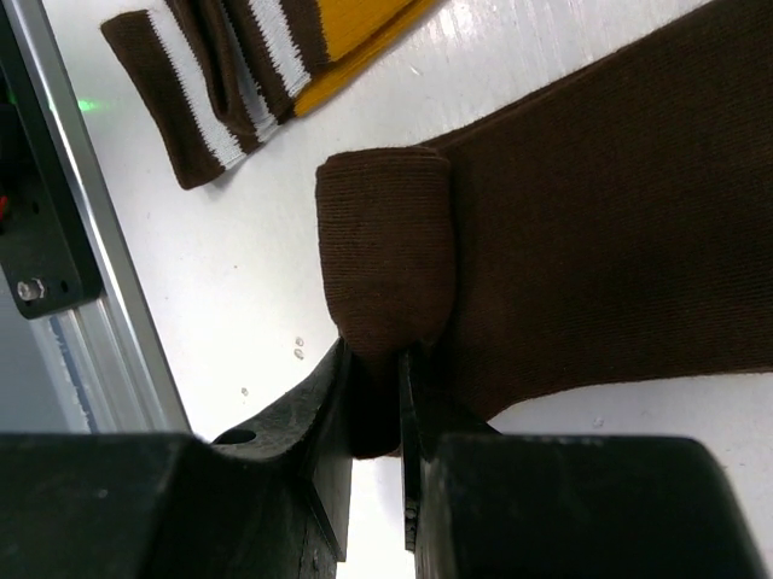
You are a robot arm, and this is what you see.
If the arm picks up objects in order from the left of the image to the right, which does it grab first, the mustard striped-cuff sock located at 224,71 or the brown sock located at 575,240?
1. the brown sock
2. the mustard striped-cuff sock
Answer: 2. the mustard striped-cuff sock
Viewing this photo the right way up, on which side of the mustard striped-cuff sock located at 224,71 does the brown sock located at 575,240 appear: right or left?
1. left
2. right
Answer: 2. right
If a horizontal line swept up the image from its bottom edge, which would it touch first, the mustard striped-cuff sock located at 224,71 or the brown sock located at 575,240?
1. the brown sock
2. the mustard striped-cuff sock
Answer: 1. the brown sock
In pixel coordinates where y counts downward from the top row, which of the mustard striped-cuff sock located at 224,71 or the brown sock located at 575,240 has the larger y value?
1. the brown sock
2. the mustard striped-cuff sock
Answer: 1. the brown sock
